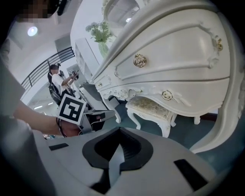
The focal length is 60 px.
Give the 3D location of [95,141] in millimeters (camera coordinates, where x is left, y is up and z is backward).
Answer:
(33, -55, -61)

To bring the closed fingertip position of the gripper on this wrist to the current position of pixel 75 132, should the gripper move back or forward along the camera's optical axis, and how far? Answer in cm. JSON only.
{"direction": "forward", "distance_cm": 3.1}

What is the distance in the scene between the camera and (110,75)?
30.8cm

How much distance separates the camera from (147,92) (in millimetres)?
178

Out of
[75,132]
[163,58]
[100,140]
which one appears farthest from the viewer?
[75,132]

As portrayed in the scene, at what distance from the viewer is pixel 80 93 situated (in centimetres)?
230.4

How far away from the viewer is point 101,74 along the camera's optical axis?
366 millimetres

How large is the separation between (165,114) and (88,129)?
1.061 feet

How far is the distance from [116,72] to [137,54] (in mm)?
148

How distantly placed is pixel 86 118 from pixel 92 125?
0.05 meters

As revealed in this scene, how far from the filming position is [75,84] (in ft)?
8.39

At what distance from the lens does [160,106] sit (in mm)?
275

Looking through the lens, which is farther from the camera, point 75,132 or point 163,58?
point 75,132

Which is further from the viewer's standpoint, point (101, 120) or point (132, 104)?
point (132, 104)

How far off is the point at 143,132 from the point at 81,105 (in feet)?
0.51

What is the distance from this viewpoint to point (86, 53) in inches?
37.88

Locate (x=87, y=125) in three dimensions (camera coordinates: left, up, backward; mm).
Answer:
(95, -75, -141)

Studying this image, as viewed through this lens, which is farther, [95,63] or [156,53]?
[95,63]

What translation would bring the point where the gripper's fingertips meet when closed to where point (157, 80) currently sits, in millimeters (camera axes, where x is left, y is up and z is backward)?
(-96, 96, -21)

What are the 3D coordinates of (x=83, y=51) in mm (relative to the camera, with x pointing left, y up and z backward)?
(826, 1008, -908)

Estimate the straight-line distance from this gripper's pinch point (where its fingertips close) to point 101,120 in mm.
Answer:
101

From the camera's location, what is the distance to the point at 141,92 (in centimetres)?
20.1

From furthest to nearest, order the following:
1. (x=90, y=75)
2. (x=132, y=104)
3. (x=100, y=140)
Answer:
(x=90, y=75), (x=132, y=104), (x=100, y=140)

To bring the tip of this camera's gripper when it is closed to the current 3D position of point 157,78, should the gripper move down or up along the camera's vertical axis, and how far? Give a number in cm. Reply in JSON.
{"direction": "up", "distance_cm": 10.1}

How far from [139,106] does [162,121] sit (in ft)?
0.56

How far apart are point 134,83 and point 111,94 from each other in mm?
252

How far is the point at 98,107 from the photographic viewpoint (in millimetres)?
1205
